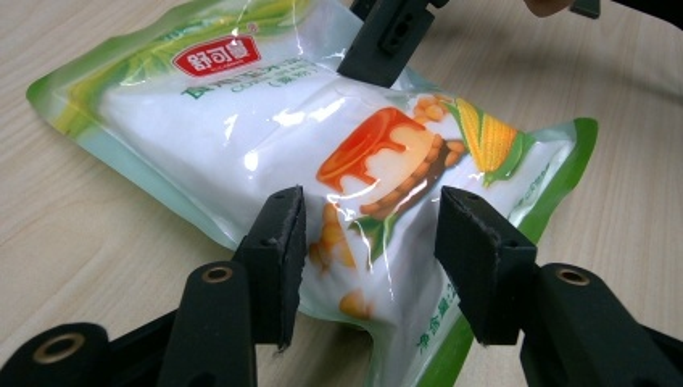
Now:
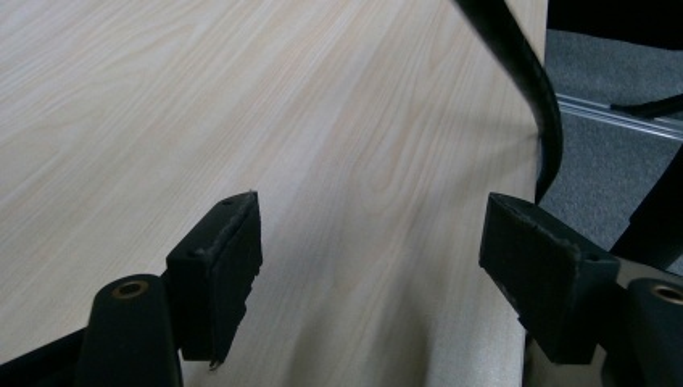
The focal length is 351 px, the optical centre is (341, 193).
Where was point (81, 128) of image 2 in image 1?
[131, 208]
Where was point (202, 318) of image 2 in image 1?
on the gripper
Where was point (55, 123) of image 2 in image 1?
[97, 194]
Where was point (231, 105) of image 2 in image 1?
hidden
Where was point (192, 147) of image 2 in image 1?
hidden
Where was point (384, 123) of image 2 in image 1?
hidden
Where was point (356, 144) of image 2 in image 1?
hidden
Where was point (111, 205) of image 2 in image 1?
hidden
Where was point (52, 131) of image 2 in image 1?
[92, 208]
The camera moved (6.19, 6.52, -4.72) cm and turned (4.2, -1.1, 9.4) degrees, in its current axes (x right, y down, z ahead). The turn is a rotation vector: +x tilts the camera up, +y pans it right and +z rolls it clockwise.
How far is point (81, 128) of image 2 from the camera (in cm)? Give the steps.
Same point in image 1: (131, 208)
Lens distortion: small
Without the rotation = (131, 208) rotated by (-4.2, 1.1, -9.4) degrees = (145, 267)
Parallax in y = 267 - 128 = 139 px
Pixels from centre = 267 - 193 = 74 px
Depth = (focal length × move down - pixels from centre × move ahead) / parallax = (351 × 6.52 - 74 × (-4.72)) / 139 = (2288.52 - (-349.28)) / 139 = 2637.8 / 139 = 19.0 cm
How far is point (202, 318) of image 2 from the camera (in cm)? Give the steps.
Same point in image 1: it moves with the camera, so can't triangulate
Depth by eye ≈ 7.0 cm
